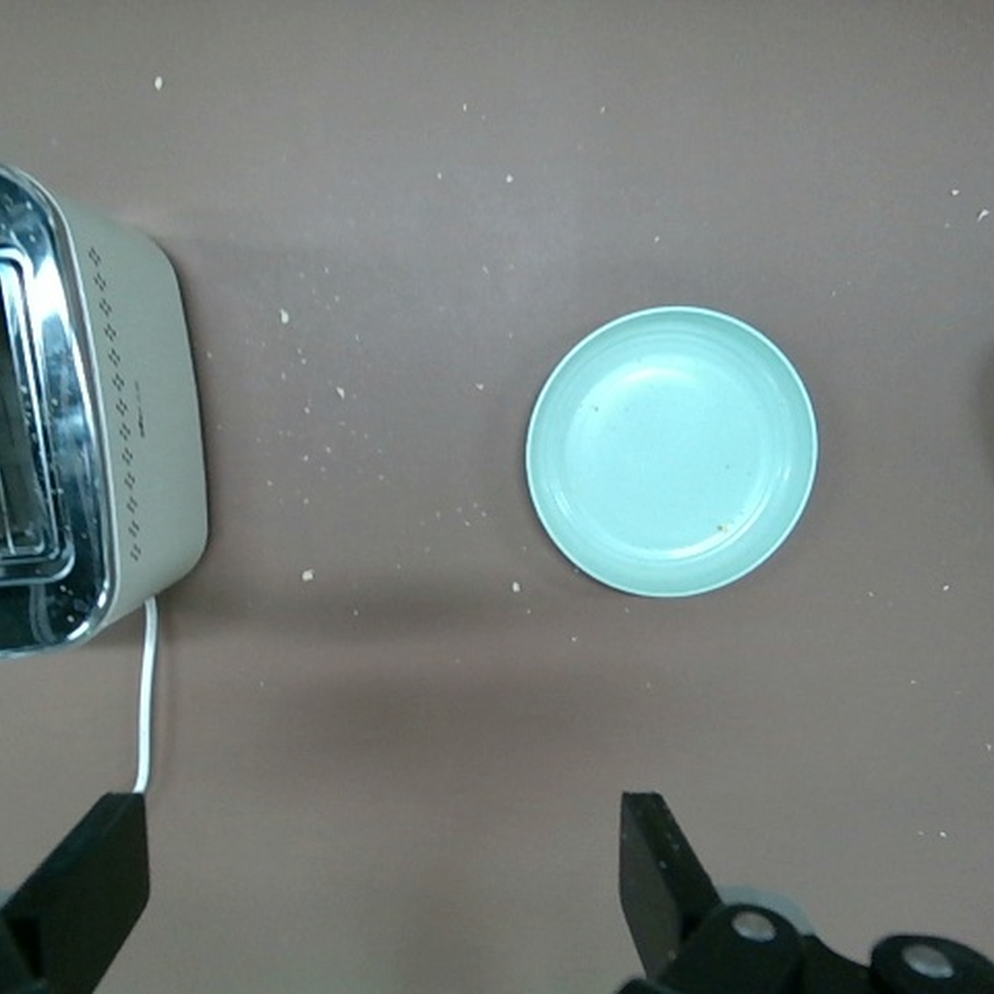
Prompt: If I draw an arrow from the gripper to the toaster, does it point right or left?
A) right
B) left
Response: B

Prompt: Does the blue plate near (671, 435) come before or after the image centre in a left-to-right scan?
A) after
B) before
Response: A

